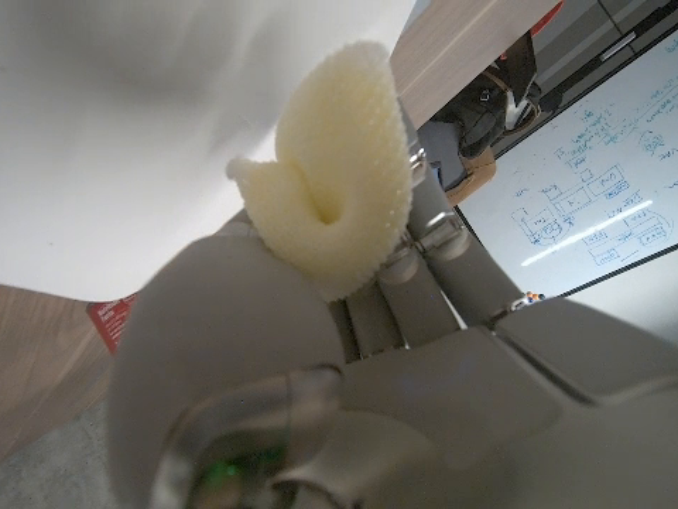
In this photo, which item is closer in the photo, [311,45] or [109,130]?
[109,130]

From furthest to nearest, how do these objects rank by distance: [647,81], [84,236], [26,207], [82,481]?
[647,81] → [82,481] → [84,236] → [26,207]

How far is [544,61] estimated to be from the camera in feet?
5.92

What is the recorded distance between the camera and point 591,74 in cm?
158.8

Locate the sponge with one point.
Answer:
[338,178]

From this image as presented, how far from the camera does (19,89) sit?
75 millimetres

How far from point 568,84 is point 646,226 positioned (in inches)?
28.65

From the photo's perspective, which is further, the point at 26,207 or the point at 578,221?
the point at 578,221

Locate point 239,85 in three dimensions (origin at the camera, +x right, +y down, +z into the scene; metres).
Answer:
(-0.042, -0.064, 0.129)

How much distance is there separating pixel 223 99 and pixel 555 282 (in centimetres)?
210.9

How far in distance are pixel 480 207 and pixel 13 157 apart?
2.00m

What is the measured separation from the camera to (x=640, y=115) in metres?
1.55

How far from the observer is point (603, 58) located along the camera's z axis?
5.085 ft

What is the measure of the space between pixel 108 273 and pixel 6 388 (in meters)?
0.25

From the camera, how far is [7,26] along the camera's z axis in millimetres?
64

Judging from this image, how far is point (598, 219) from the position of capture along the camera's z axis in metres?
1.70

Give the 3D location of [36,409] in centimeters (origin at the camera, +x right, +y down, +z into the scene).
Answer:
(-44.7, 21.0, 41.6)

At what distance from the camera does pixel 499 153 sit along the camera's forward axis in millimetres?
1788
